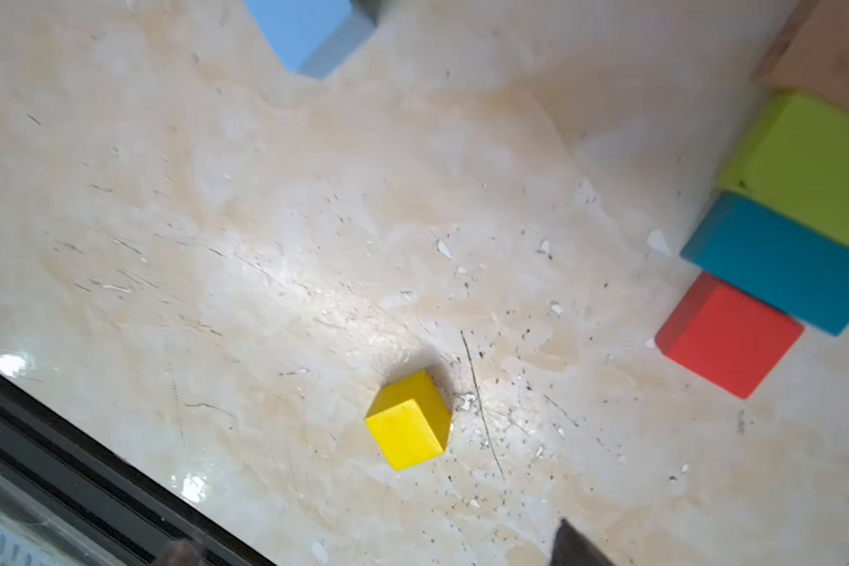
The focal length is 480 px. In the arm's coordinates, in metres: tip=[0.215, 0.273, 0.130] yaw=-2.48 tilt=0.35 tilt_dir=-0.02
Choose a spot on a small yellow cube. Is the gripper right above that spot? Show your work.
Small yellow cube: at (408, 419)
Spot straight below the gripper: (454, 346)
Error right in the image ≈ -0.014 m
Error up in the image ≈ -0.022 m
Image right, in the arm's axes = (cos(yaw), sin(yaw)) = (cos(-2.48), sin(-2.48)) = (-0.789, -0.614)
Image up, in the arm's axes = (-sin(yaw), cos(yaw)) = (0.614, -0.789)
Move = error right × image right + error up × image up = -0.014 × (-0.789, -0.614) + (-0.022) × (0.614, -0.789) = (-0.002, 0.026) m
Target = tip + move = (0.215, 0.273) + (-0.002, 0.026) = (0.213, 0.299) m
Length of the move = √((-0.002)² + 0.026²) = 0.026 m
Lined up (within 0.02 m)? 0.026 ≥ 0.02, so no
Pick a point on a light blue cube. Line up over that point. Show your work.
Light blue cube: at (313, 17)
Spot straight below the gripper: (454, 346)
Error right in the image ≈ -0.049 m
Error up in the image ≈ 0.116 m
Image right, in the arm's axes = (cos(yaw), sin(yaw)) = (cos(-2.48), sin(-2.48)) = (-0.789, -0.614)
Image up, in the arm's axes = (-sin(yaw), cos(yaw)) = (0.614, -0.789)
Move = error right × image right + error up × image up = -0.049 × (-0.789, -0.614) + 0.116 × (0.614, -0.789) = (0.110, -0.061) m
Target = tip + move = (0.215, 0.273) + (0.110, -0.061) = (0.325, 0.212) m
Length of the move = √(0.110² + (-0.061)²) = 0.126 m
Lined up already (within 0.02 m)? 0.126 ≥ 0.02, so no
